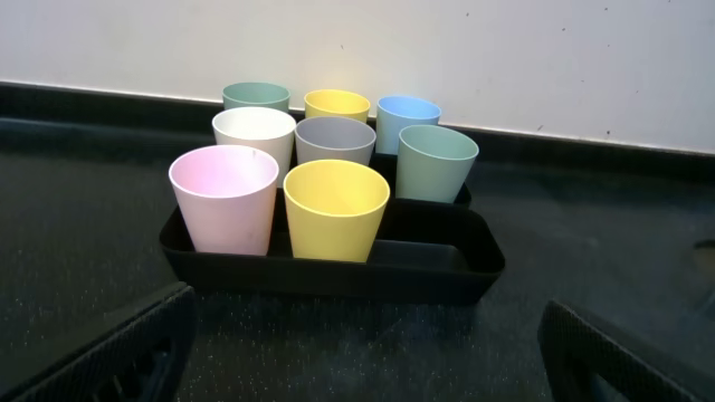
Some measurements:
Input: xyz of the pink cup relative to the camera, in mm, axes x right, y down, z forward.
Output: (-100, -21, 283)
